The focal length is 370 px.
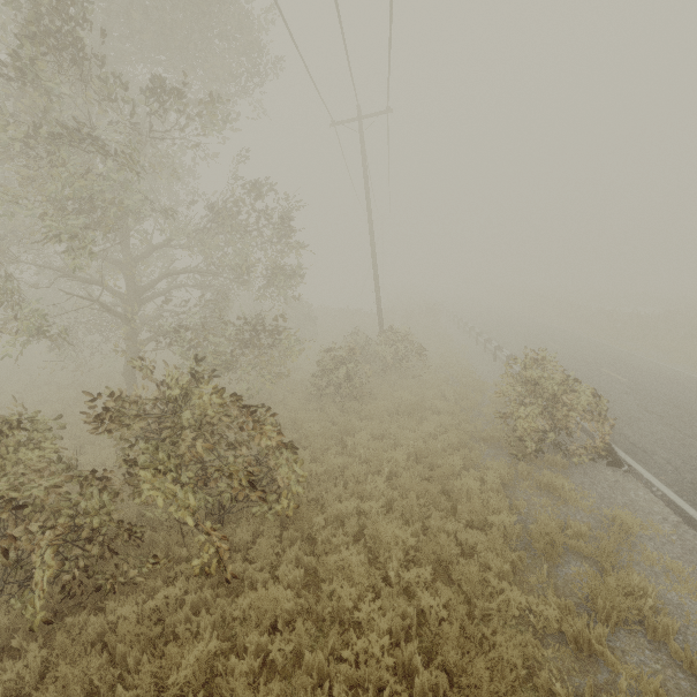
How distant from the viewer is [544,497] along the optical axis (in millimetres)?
8453

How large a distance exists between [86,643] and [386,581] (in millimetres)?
4440

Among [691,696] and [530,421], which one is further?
[530,421]

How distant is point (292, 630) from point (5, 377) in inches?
727

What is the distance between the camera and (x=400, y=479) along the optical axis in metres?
8.49

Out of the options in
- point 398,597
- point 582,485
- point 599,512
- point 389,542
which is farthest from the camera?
point 582,485

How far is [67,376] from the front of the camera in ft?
55.7

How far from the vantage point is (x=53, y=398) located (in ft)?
45.8

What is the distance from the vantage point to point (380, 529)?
670 centimetres

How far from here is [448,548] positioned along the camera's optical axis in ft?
22.2

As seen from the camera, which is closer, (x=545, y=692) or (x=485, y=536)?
(x=545, y=692)

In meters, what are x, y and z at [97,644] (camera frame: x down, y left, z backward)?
(4.31, 3.66, -5.35)

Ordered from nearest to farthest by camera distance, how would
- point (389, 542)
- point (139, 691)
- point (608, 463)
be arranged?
point (139, 691)
point (389, 542)
point (608, 463)

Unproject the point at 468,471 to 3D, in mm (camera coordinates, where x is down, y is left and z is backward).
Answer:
(3234, -3139, -9785)

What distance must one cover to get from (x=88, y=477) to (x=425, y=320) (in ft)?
83.9

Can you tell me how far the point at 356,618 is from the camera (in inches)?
227

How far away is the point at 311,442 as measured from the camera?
1055 cm

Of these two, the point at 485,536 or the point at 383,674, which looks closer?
the point at 383,674
